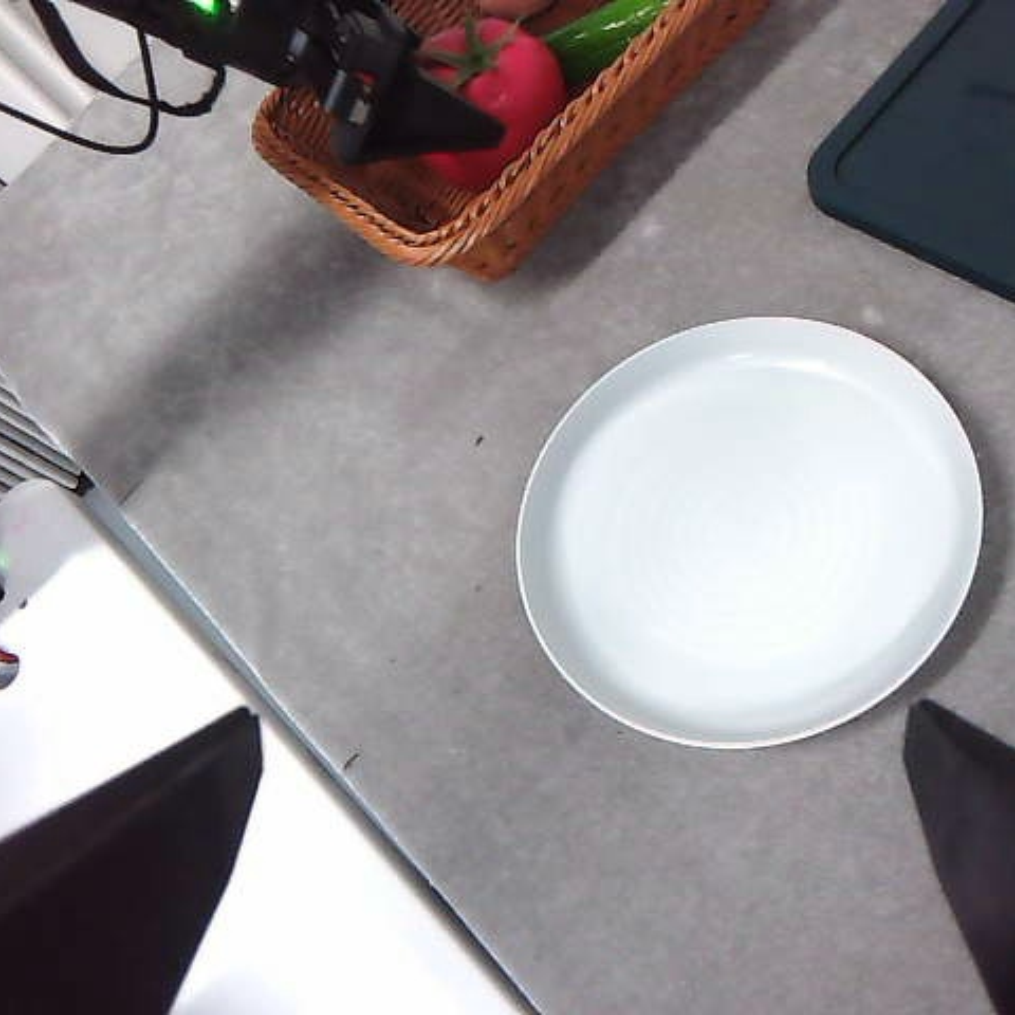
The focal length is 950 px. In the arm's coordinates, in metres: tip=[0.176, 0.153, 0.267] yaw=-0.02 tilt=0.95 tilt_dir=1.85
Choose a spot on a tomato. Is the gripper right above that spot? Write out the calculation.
Tomato: at (502, 85)
Spot straight below the gripper: (852, 931)
Offset right in the picture: about -0.105 m
Offset up in the picture: about 0.368 m
Picture right, in the arm's axes = (cos(yaw), sin(yaw)) = (cos(-0.02), sin(-0.02)) = (1.000, -0.020)
Picture up, in the arm's axes = (-sin(yaw), cos(yaw)) = (0.020, 1.000)
Move = offset right * picture right + offset up * picture up = -0.105 * (1.000, -0.020) + 0.368 * (0.020, 1.000) = (-0.098, 0.370) m
Target = tip + move = (0.176, 0.153) + (-0.098, 0.370) = (0.078, 0.523) m
Length of the move = sqrt((-0.098)^2 + 0.370^2) = 0.383 m
Lined up (within 0.02 m)? 0.383 >= 0.02, so no
